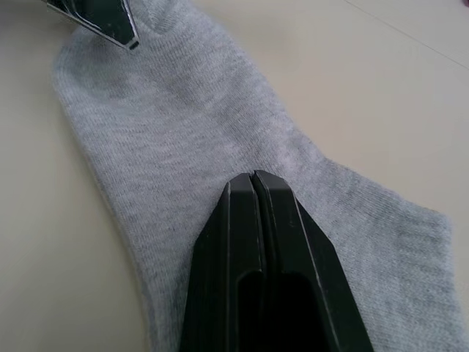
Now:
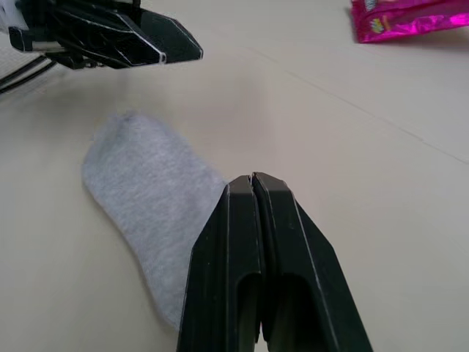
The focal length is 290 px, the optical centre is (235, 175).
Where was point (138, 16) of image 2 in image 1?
out of view
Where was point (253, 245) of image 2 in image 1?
on the gripper
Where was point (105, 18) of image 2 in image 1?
out of view
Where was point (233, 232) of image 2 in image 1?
on the gripper
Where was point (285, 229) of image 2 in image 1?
on the gripper
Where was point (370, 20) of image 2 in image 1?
out of view
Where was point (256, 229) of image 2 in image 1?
on the gripper
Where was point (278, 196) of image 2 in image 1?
on the gripper
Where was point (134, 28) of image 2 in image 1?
out of view
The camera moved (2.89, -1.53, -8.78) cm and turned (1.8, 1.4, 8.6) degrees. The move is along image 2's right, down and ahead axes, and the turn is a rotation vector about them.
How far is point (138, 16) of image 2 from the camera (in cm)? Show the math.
Same point in image 1: out of view, so can't triangulate
Estimated depth ≈ 17.8 cm
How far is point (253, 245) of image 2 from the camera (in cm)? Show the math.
Same point in image 1: it moves with the camera, so can't triangulate
Estimated depth ≈ 6.1 cm
